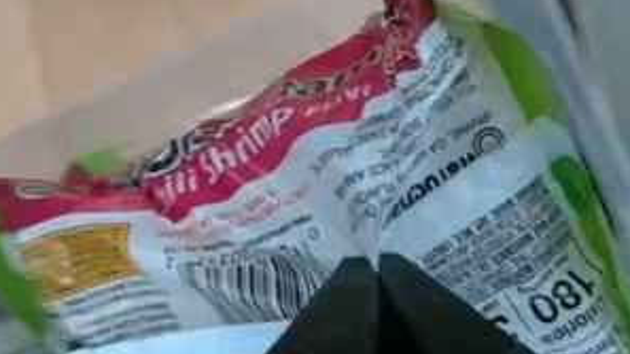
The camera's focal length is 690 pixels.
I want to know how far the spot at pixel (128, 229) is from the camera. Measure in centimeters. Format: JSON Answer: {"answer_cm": 12.8}
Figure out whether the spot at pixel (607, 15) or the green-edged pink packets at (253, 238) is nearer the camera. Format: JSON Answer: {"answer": "green-edged pink packets at (253, 238)"}
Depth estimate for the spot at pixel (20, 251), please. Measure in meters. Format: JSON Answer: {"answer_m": 0.137}
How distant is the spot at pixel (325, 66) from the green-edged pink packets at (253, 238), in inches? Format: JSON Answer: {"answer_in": 1.3}
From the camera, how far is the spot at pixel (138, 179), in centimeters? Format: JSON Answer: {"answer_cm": 13.2}
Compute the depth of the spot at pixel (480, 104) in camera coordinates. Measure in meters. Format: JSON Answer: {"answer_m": 0.106}
